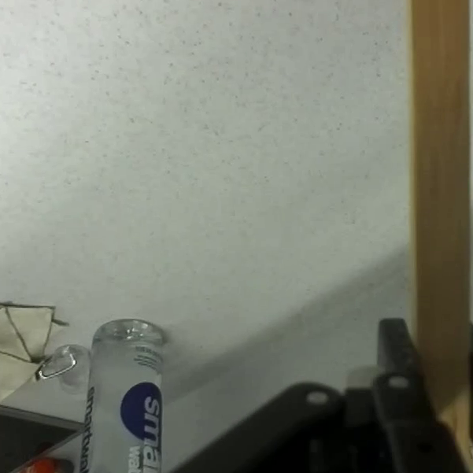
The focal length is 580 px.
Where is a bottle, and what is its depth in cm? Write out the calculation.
Position in the image: (124, 430)
Edge pixels: (84, 440), (162, 447)
Size in pixels = sqrt((162 - 84)^2 + (447 - 440)^2) = 78 px
Real size: about 7.0 cm
Distance = focal length * real size / size in pixels = 580 * 7.0 / 78 = 52.1 cm
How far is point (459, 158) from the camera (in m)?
0.130
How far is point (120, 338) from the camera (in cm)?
59.7
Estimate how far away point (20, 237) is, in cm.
49.1
